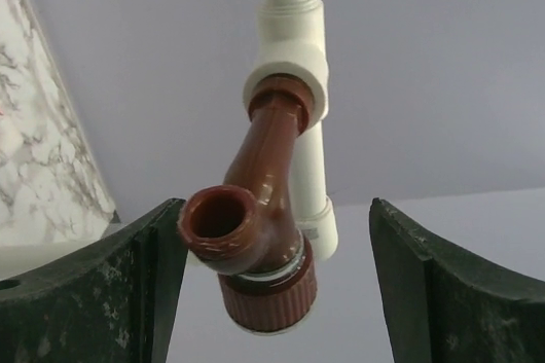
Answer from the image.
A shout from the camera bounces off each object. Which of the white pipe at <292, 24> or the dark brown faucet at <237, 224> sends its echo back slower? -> The white pipe.
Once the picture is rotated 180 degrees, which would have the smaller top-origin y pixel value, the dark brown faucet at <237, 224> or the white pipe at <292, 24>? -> The dark brown faucet.
